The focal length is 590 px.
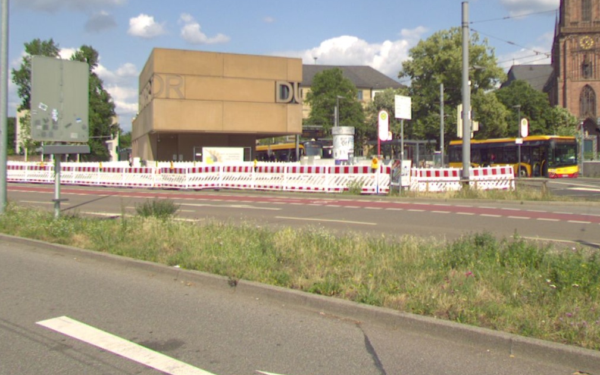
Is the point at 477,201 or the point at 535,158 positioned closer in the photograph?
the point at 477,201

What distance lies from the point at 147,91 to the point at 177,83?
12.5 ft

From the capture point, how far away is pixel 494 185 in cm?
2333

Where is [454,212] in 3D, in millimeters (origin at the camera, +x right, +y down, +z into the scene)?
(3950, 636, 15069)

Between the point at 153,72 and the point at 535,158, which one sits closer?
the point at 153,72

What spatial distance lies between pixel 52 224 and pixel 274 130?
1028 inches

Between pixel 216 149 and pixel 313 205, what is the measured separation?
73.7ft

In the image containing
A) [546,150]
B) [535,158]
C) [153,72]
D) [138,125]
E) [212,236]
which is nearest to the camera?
[212,236]

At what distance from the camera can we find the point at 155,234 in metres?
10.3

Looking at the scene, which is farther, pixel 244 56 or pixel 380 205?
pixel 244 56

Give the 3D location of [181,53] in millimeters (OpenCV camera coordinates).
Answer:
(-6986, -7703, 35059)

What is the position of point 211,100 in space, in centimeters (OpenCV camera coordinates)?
(-527, -510, 3581)

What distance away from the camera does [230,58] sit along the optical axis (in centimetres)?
3603

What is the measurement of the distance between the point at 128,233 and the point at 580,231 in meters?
8.61

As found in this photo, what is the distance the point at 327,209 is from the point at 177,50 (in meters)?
21.8

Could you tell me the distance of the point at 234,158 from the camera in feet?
122

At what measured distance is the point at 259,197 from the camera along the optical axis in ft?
73.5

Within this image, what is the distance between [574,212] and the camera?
15.3 metres

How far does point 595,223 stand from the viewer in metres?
12.7

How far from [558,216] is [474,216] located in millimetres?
2056

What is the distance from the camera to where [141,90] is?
142 feet

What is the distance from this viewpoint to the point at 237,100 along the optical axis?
3626cm

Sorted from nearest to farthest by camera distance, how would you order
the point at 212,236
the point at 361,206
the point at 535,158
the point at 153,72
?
1. the point at 212,236
2. the point at 361,206
3. the point at 153,72
4. the point at 535,158
